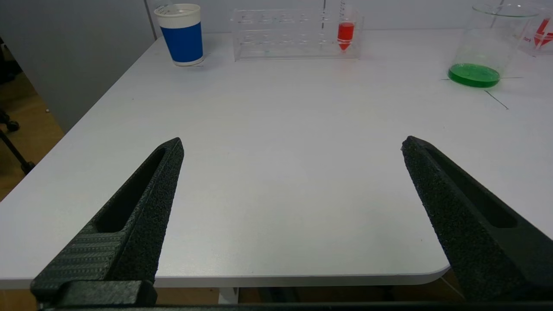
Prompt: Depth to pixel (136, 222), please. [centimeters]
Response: Estimated at 7.7 centimeters.

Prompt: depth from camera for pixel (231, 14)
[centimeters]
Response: It's 65.3 centimeters away.

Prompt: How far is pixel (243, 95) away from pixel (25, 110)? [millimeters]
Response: Around 2269 millimeters.

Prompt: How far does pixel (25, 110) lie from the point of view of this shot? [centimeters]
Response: Maybe 193.0 centimeters.

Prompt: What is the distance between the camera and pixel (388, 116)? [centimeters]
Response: Looks like 37.6 centimeters.

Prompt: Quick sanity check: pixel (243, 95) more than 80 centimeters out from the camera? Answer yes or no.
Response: No.

